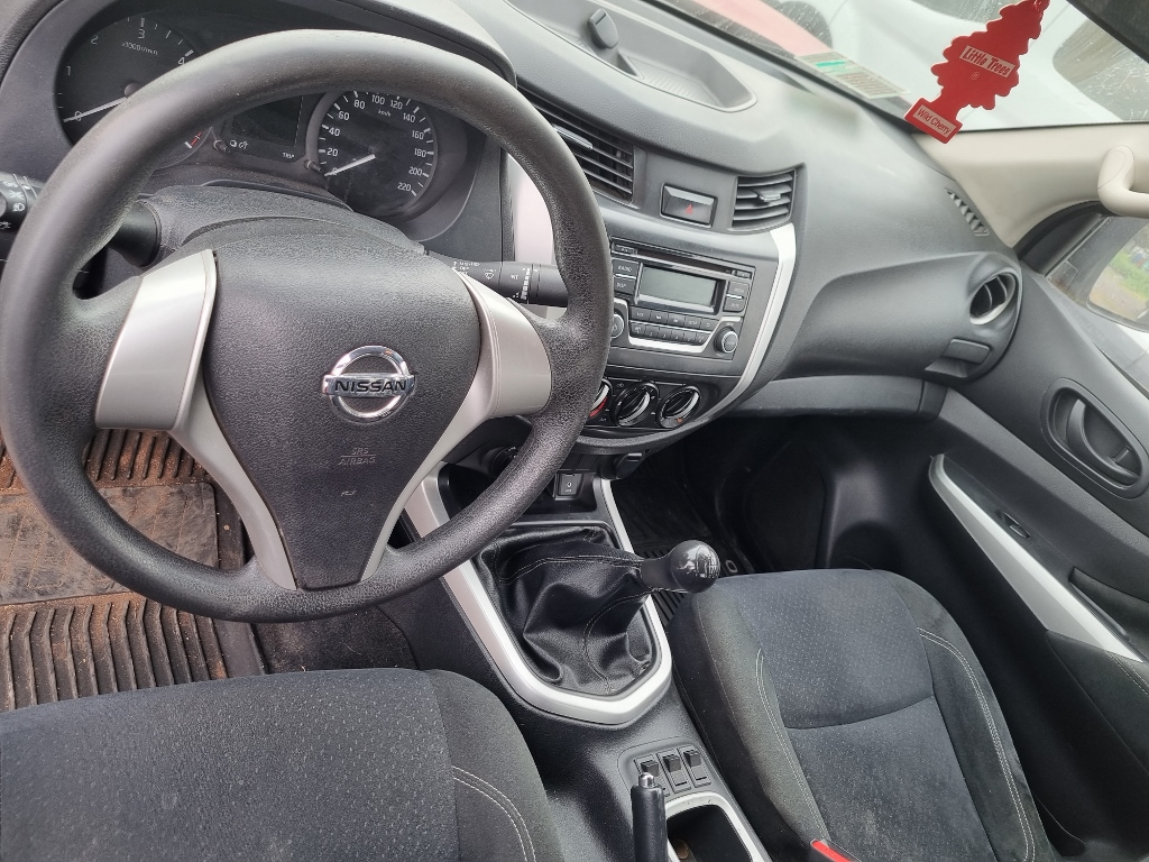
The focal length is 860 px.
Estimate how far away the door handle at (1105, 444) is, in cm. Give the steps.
Edge pixels: (1068, 416), (1138, 479)
Actual size ≈ 12.4 cm
Apparent size = √((1138 − 1068)² + (479 − 416)²) = 94 px
Distance from the camera = focal length × actual size / apparent size = 860 × 12.4 / 94 = 113.4 cm
